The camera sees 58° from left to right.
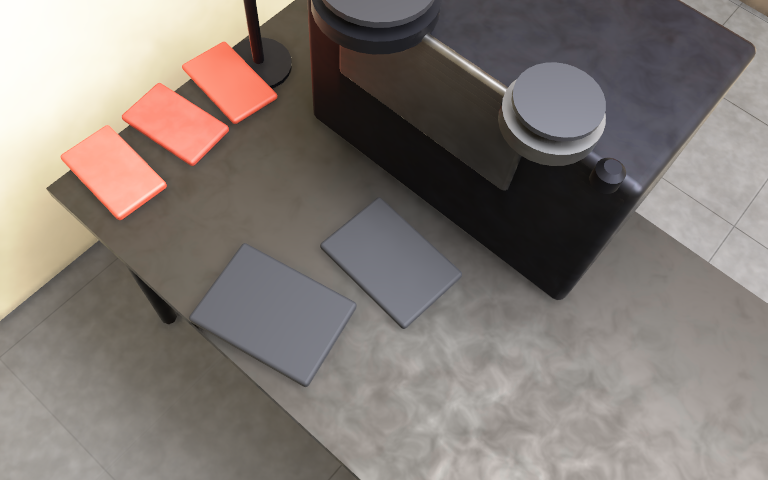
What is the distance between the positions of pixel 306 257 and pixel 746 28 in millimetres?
2421

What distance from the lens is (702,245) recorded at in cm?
245.7

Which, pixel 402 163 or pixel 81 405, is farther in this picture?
pixel 81 405

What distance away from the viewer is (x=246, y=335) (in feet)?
4.528

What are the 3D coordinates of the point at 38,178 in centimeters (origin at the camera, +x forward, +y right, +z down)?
(193.4, -95.9, -17.1)

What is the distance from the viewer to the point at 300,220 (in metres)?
1.532

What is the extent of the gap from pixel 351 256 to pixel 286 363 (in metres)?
0.266

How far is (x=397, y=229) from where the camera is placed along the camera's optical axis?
4.956 ft

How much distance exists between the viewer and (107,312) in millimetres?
2226

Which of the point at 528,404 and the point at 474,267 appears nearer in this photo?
the point at 528,404

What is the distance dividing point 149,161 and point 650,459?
122.8 centimetres

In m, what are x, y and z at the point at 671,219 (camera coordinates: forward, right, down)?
(2.498, 1.031, -0.074)

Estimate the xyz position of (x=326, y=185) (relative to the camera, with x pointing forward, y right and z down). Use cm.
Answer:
(157.6, -13.0, -12.3)

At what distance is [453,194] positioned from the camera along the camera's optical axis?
4.746 ft

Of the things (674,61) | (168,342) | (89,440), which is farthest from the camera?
(168,342)

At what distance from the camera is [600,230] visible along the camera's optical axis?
119.1 centimetres

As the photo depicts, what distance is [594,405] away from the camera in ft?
4.531

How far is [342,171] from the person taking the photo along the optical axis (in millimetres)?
1596

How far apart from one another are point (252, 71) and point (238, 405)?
1.013 metres

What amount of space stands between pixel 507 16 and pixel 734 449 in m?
0.935

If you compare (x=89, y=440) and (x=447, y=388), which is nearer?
(x=447, y=388)

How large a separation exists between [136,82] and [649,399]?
1.584m

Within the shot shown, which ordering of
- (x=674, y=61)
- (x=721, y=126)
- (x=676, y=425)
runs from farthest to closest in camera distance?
(x=721, y=126)
(x=676, y=425)
(x=674, y=61)
